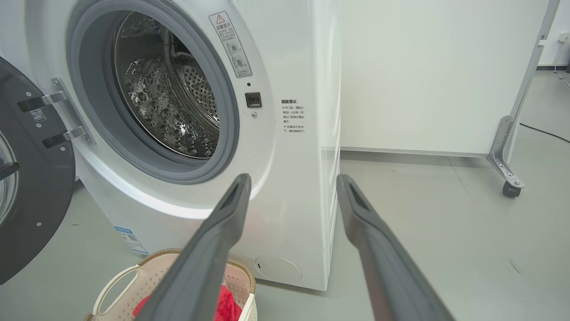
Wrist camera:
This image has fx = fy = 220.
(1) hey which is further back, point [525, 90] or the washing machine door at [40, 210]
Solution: Of point [525, 90] and the washing machine door at [40, 210], the camera is farther from point [525, 90].
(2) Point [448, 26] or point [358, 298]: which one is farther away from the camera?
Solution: Between point [448, 26] and point [358, 298], the object deeper in the scene is point [448, 26].
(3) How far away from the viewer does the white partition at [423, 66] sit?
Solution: Seen from the camera, the white partition at [423, 66] lies at a depth of 710 millimetres.
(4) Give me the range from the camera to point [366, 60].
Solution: Measured from the camera, point [366, 60] is 747 millimetres away.
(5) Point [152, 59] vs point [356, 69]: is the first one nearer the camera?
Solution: yes
